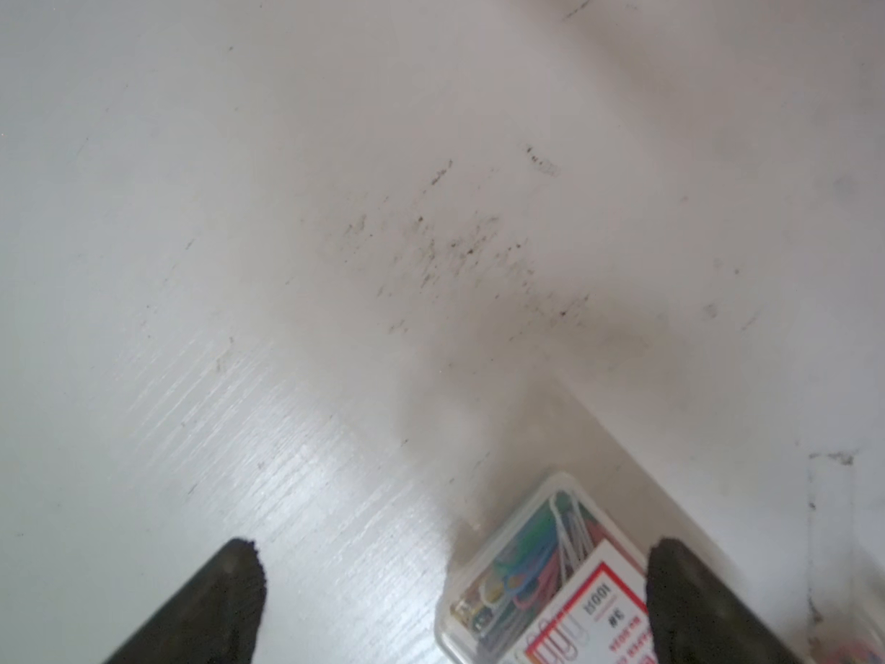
I need to move sideways to line up with the end box at (560, 610), and the move is 1.0 in right.
In the gripper's frame, the end box at (560, 610)'s up/down displacement from the approach line is 1.3 in down.
